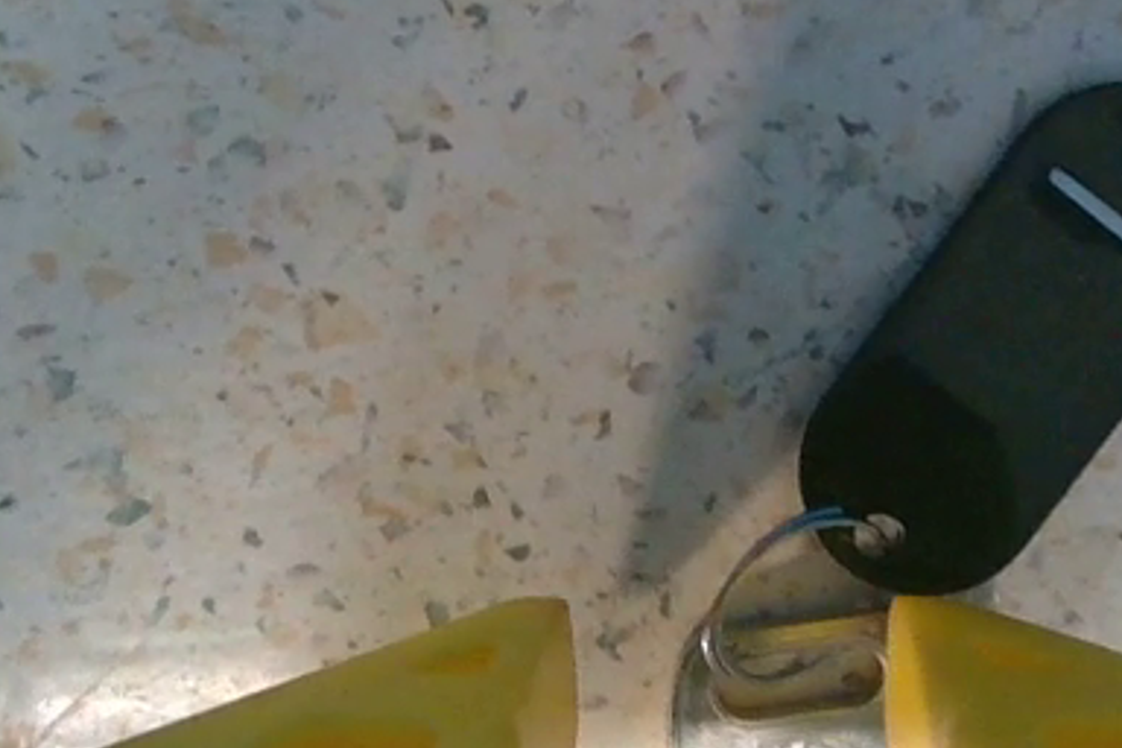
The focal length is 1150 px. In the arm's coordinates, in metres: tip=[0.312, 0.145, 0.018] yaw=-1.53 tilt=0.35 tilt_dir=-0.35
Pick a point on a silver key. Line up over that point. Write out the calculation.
Silver key: at (784, 746)
Spot straight below the gripper: (721, 624)
Offset right in the picture ~ 0.006 m
Offset up in the picture ~ -0.011 m
Picture right, in the arm's axes = (cos(yaw), sin(yaw)) = (cos(-1.53), sin(-1.53)) = (0.041, -0.999)
Picture up, in the arm's axes = (-sin(yaw), cos(yaw)) = (0.999, 0.041)
Move = offset right * picture right + offset up * picture up = 0.006 * (0.041, -0.999) + (-0.011) * (0.999, 0.041) = (-0.011, -0.006) m
Goal = tip + move = (0.312, 0.145) + (-0.011, -0.006) = (0.301, 0.139) m
Length of the move = sqrt((-0.011)**2 + (-0.006)**2) = 0.013 m
Lined up already (within 0.02 m)? 0.013 < 0.02, so yes
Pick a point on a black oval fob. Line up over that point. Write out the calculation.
Black oval fob: at (1029, 337)
Spot straight below the gripper: (721, 624)
Offset right in the picture ~ 0.026 m
Offset up in the picture ~ 0.025 m
Picture right, in the arm's axes = (cos(yaw), sin(yaw)) = (cos(-1.53), sin(-1.53)) = (0.041, -0.999)
Picture up, in the arm's axes = (-sin(yaw), cos(yaw)) = (0.999, 0.041)
Move = offset right * picture right + offset up * picture up = 0.026 * (0.041, -0.999) + 0.025 * (0.999, 0.041) = (0.026, -0.025) m
Goal = tip + move = (0.312, 0.145) + (0.026, -0.025) = (0.338, 0.120) m
Length of the move = sqrt(0.026**2 + (-0.025)**2) = 0.036 m
Lined up already (within 0.02 m)? 0.036 >= 0.02, so no
